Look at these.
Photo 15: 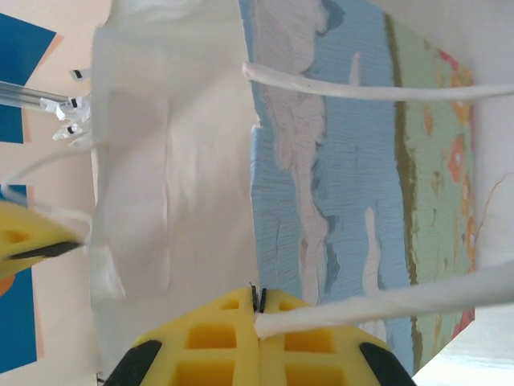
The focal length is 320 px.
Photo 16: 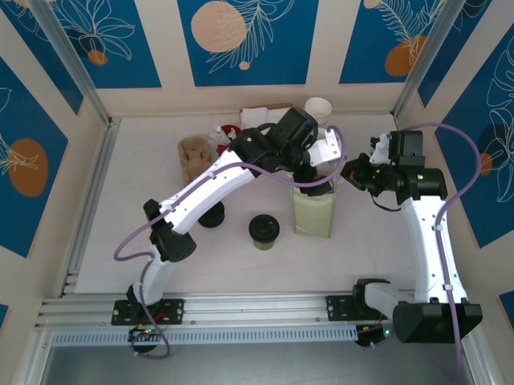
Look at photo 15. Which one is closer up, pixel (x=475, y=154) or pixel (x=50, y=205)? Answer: pixel (x=475, y=154)
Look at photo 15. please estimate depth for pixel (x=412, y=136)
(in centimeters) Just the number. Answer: 19.1
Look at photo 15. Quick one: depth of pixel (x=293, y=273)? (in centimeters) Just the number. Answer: 11.5
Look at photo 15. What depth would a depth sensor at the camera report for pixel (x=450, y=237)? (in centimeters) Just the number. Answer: 23.1
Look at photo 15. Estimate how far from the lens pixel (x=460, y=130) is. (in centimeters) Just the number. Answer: 25.7
